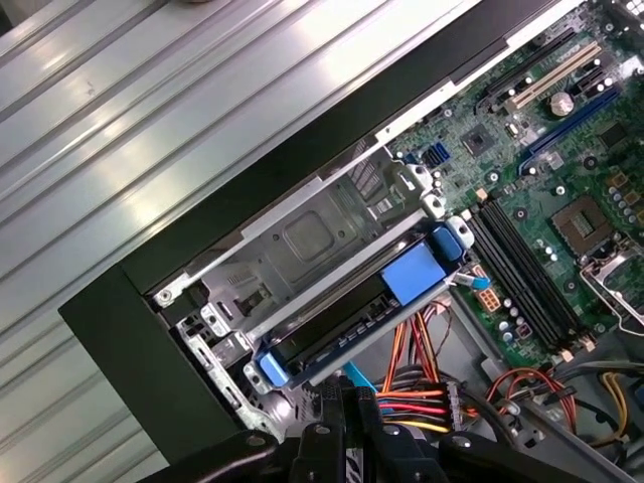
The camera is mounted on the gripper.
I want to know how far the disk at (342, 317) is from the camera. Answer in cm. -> about 19.7 centimetres
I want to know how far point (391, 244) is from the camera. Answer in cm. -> about 20.1 centimetres
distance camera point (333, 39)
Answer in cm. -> about 35.2 centimetres
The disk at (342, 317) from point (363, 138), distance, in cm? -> about 8.6 centimetres
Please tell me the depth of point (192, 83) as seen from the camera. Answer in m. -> about 0.351 metres
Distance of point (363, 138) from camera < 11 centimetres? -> no
